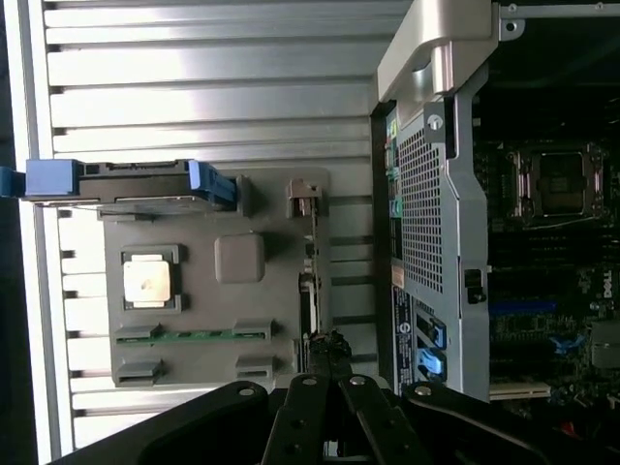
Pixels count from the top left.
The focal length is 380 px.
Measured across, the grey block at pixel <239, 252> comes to 29 mm.
